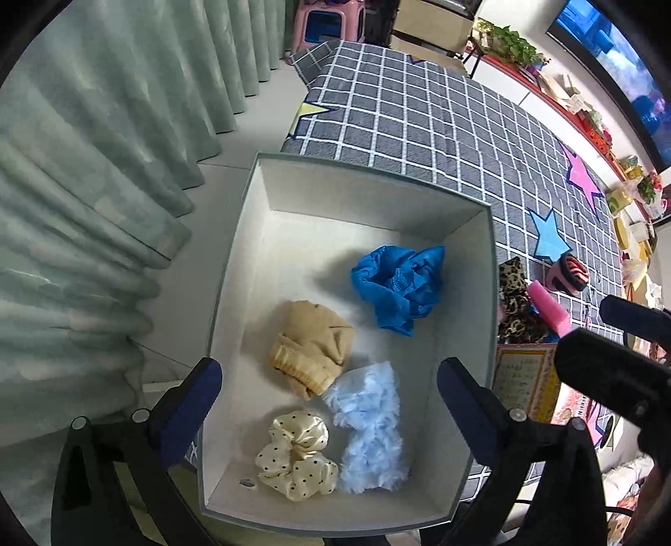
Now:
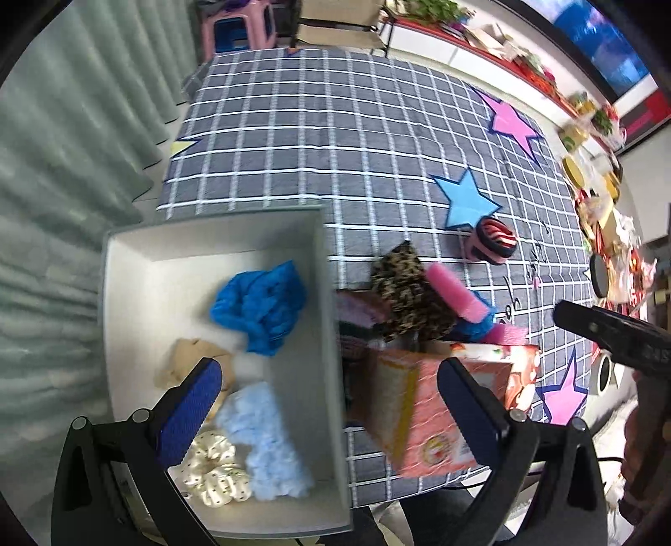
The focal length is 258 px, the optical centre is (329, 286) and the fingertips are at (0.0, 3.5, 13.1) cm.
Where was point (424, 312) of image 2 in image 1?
[524, 322]
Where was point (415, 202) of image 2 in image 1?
[516, 227]
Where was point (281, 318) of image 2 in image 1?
[424, 300]
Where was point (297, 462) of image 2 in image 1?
[400, 451]
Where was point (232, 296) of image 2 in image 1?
[375, 266]
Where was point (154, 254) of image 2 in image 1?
[279, 202]
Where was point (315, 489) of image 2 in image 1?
[405, 483]
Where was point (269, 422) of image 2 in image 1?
[388, 404]
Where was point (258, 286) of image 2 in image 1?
[409, 262]
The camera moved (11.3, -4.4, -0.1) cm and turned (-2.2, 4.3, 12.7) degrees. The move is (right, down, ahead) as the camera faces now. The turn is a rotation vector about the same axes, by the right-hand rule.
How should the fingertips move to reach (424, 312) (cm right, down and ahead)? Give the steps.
Same point in image 1: (524, 322)
Lens distortion: too large to triangulate
Depth by eye ≈ 25.6 cm
Right of the camera ≈ 10.0 cm
Down from the camera ≈ 2.7 cm
From the fingertips = (right, down, depth) - fingertips = (10.0, 2.7, 25.6) - (0.0, 3.5, 13.1) = (10.0, -0.8, 12.5) cm
Between the fingers? no
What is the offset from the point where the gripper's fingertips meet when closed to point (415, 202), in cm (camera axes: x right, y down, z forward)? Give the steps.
Same point in image 1: (516, 227)
Lens distortion: too large to triangulate
Depth by eye ≈ 31.7 cm
Right of the camera ≈ 11.5 cm
Down from the camera ≈ -11.1 cm
From the fingertips = (right, down, depth) - fingertips = (11.5, -11.1, 31.7) - (0.0, 3.5, 13.1) = (11.5, -14.6, 18.6) cm
Between the fingers? no
